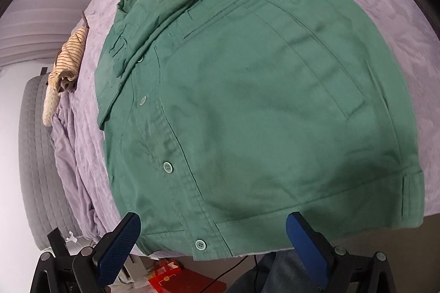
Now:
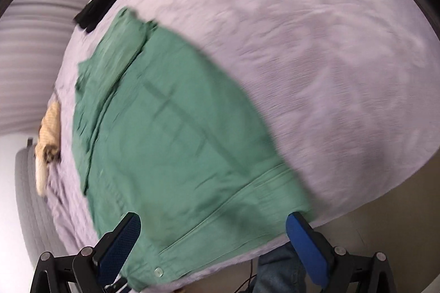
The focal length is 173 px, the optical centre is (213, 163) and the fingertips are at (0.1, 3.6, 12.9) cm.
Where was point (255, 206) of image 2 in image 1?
[397, 196]
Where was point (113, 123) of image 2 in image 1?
[179, 41]
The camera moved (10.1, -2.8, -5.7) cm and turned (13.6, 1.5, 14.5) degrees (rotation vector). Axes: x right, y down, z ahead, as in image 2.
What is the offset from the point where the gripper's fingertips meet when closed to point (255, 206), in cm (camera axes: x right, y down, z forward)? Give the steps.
Same point in image 1: (397, 196)
Lens distortion: too large to triangulate
Depth ≈ 13.1 cm
Right of the camera ≈ 3.4 cm
Down from the camera ≈ 3.4 cm
From the fingertips = (right, down, depth) - fingertips = (3.4, 3.4, 13.1) - (0.1, 3.6, 12.9) = (3.3, -0.2, 0.2) cm
Would closing now pinch that exact spot? maybe
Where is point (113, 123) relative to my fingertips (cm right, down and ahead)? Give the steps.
Same point in image 1: (179, 41)
Lens distortion: too large to triangulate
Depth ≈ 26.5 cm
Right of the camera ≈ -17.8 cm
Down from the camera ≈ -7.0 cm
From the fingertips = (right, down, depth) - fingertips = (-17.8, -7.0, 26.5) - (0.1, 3.6, 12.9) = (-17.9, -10.6, 13.6) cm
Would closing now pinch that exact spot? no
